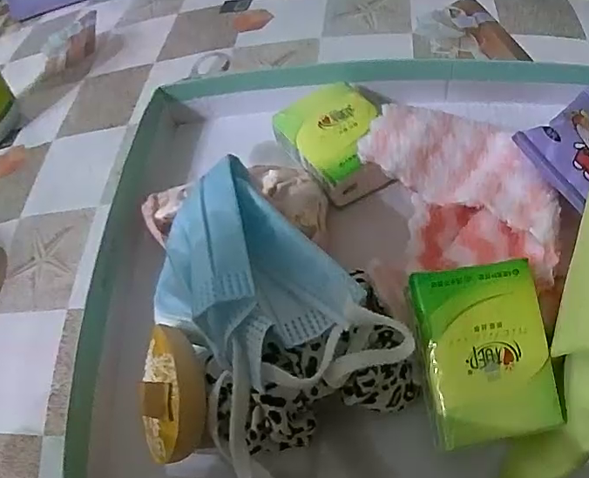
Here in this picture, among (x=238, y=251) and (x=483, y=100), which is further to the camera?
(x=483, y=100)

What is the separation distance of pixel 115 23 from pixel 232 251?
1.164 ft

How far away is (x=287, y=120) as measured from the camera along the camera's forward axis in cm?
27.5

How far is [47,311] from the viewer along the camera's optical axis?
268 millimetres

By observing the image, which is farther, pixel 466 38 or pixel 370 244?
pixel 466 38

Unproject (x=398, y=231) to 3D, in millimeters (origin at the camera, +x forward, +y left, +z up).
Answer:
(249, -49, 4)

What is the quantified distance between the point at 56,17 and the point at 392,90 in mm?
388

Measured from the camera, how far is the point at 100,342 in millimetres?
229

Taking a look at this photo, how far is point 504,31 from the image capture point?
0.335 metres

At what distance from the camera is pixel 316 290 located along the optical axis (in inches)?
6.92

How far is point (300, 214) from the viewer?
240mm

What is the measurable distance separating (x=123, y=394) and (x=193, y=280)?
3.41 inches

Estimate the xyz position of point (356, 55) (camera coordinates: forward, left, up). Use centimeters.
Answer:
(34.0, -3.6, 12.2)

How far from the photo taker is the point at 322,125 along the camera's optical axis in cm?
26.5

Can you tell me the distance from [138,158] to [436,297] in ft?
0.596

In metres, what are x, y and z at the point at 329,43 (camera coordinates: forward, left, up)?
(0.351, -0.018, 0.135)

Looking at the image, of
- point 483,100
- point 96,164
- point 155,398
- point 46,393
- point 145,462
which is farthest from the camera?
point 96,164

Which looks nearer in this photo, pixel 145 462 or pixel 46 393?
pixel 145 462

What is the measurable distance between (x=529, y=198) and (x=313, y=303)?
0.331 feet

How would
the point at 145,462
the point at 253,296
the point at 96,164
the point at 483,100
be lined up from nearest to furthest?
the point at 253,296
the point at 145,462
the point at 483,100
the point at 96,164

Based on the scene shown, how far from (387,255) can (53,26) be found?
0.433 meters

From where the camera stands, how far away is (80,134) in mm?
349

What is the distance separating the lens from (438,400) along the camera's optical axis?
0.169 metres
